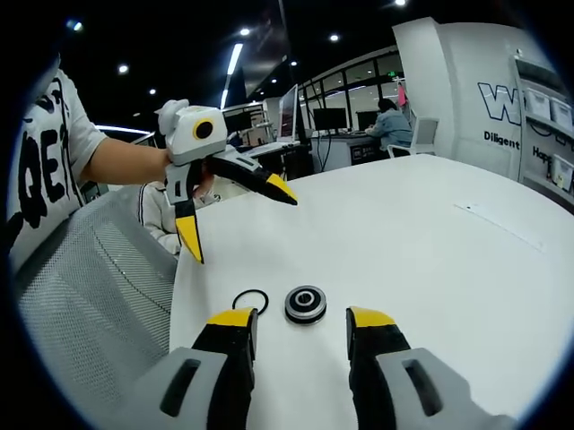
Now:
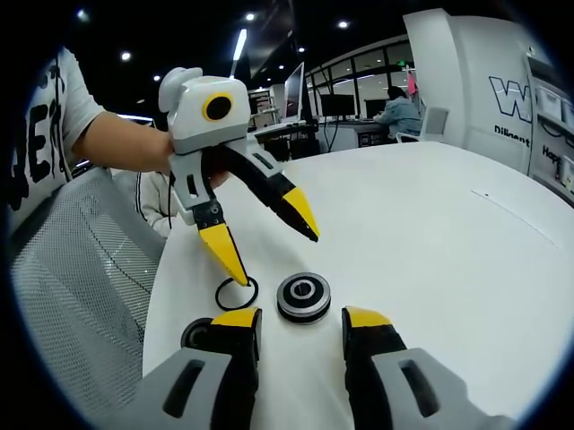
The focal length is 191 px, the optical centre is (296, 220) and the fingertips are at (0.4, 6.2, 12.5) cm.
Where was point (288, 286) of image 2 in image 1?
[293, 295]
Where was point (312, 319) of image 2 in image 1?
[312, 321]
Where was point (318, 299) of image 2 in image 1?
[317, 305]
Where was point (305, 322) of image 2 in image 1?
[306, 323]
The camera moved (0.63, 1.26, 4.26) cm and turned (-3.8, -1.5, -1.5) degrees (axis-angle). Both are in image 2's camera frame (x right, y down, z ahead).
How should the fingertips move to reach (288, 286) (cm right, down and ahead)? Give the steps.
In image 1: (293, 295)
Lens distortion: small
Without the rotation = (293, 295) rotated by (3.8, 1.5, 1.5) degrees = (296, 281)
Shift in x = 296 - 288 = 8 px, too small to triangulate
Depth: about 14.8 cm
Right of the camera: about -0.6 cm
Down from the camera: about 5.3 cm
From the fingertips = (right, down, depth) - fingertips = (-0.6, 5.3, 14.8) - (0.4, 6.2, 12.5) = (-1.0, -0.9, 2.3) cm
If I closed now, would that point be between the fingertips? no
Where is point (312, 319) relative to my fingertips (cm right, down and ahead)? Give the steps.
In image 1: (312, 321)
Lens distortion: too large to triangulate
Depth: about 13.1 cm
Right of the camera: about 1.3 cm
Down from the camera: about 7.5 cm
From the fingertips = (right, down, depth) - fingertips = (1.3, 7.5, 13.1) - (0.4, 6.2, 12.5) = (0.9, 1.3, 0.6) cm
If I closed now, would that point be between the fingertips? maybe
